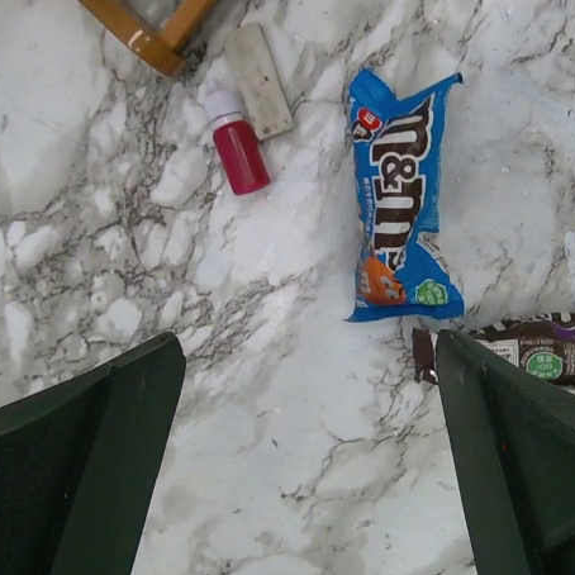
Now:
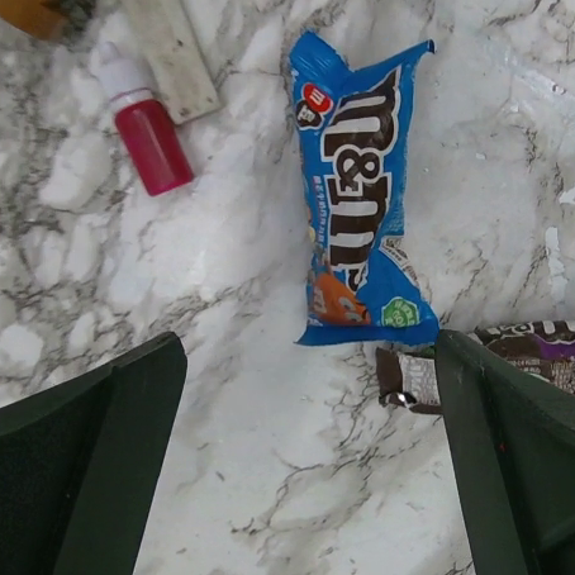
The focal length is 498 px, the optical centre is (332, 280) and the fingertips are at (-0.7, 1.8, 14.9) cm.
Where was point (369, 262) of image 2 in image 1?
[407, 250]
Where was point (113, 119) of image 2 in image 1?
[212, 136]
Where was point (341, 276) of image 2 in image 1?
[382, 258]
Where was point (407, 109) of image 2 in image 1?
[439, 125]
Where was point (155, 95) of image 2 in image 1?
[244, 118]
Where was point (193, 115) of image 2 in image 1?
[272, 133]
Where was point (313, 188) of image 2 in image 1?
[363, 187]
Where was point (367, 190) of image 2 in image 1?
[405, 188]
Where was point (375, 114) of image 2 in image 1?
[413, 129]
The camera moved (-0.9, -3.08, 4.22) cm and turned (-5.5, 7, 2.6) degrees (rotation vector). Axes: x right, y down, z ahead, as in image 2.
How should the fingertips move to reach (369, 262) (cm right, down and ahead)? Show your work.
Match in image 1: (407, 250)
Lens distortion: small
Corrected for the turn = (407, 250) rotated by (5.5, -7, -2.6) degrees = (344, 200)
Disparity in y = 200 - 262 = -62 px
Pixels from centre = 200 - 280 = -80 px
Depth = (focal length * move down - pixels from centre * move ahead) / disparity = (498 * (-3.08) - (-80) * 4.22) / (-62) = (-1533.84 - (-337.6)) / (-62) = -1196.24 / (-62) = 19.3 cm
Right of the camera = (x - centre x) * depth / focal length = (369 - 332) * 19.3 / 498 = 1.4 cm
Down from the camera = (y - centre y) * depth / focal length = (262 - 280) * 19.3 / 498 = -0.7 cm
From the fingertips = (right, down, depth) - fingertips = (1.4, -0.7, 19.3) - (-0.7, 1.8, 14.9) = (2.1, -2.5, 4.4) cm
Between the fingers? no
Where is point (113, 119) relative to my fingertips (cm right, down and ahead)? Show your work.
Match in image 1: (212, 136)
Lens distortion: small
Corrected for the turn = (212, 136) rotated by (5.5, -7, -2.6) degrees = (132, 83)
Disparity in y = 83 - 119 = -36 px
Pixels from centre = 83 - 280 = -197 px
Depth = (focal length * move down - pixels from centre * move ahead) / disparity = (498 * (-3.08) - (-197) * 4.22) / (-36) = (-1533.84 - (-831.34)) / (-36) = -702.5 / (-36) = 19.5 cm
Right of the camera = (x - centre x) * depth / focal length = (113 - 332) * 19.5 / 498 = -8.6 cm
Down from the camera = (y - centre y) * depth / focal length = (119 - 280) * 19.5 / 498 = -6.3 cm
From the fingertips = (right, down, depth) - fingertips = (-8.6, -6.3, 19.5) - (-0.7, 1.8, 14.9) = (-7.9, -8.1, 4.6) cm
Between the fingers? no
